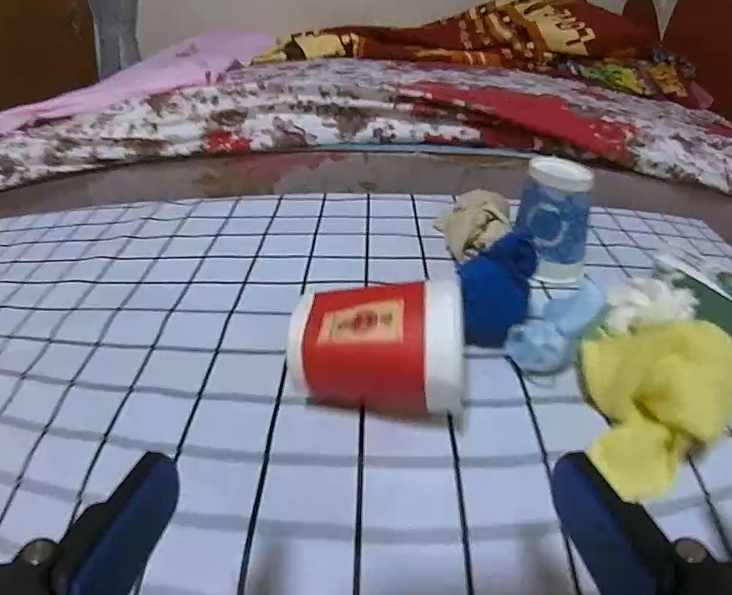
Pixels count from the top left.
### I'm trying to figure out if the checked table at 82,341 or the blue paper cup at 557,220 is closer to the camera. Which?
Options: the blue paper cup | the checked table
the checked table

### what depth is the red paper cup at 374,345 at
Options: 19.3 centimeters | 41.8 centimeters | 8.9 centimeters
19.3 centimeters

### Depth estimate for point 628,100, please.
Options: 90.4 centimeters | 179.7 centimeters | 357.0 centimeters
90.4 centimeters

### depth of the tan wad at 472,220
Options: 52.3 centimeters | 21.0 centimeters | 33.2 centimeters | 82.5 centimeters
33.2 centimeters

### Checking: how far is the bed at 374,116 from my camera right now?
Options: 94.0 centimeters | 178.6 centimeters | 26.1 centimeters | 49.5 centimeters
49.5 centimeters

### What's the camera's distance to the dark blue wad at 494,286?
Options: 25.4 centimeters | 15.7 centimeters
25.4 centimeters

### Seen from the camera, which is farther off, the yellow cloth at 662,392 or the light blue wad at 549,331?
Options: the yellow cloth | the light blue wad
the light blue wad

